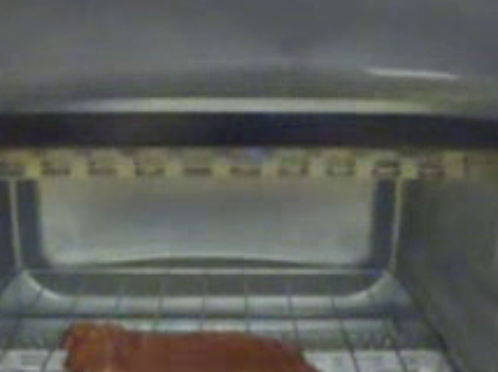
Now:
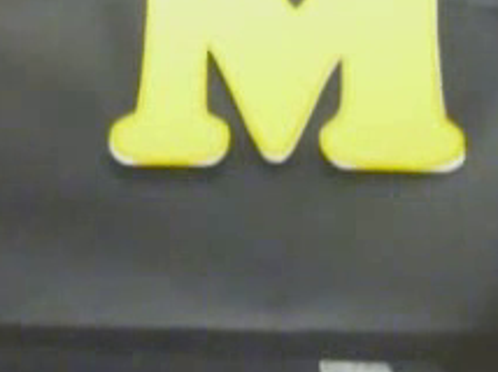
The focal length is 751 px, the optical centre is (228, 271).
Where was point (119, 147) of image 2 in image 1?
out of view
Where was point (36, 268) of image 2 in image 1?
[13, 25]
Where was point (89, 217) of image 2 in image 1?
out of view
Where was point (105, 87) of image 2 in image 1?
out of view
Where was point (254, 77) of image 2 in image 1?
out of view
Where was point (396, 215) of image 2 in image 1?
out of view
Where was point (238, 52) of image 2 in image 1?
out of view
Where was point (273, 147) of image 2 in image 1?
out of view
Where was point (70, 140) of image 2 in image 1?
out of view
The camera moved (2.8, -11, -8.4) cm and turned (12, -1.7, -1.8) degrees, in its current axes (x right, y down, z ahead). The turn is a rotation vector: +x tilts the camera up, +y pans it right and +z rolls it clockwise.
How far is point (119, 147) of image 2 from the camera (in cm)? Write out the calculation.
Same point in image 1: out of view, so can't triangulate
Depth by eye ≈ 69.6 cm
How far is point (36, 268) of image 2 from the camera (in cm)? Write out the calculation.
Same point in image 1: (13, 25)
Lens distortion: too large to triangulate
Depth by eye ≈ 69.3 cm
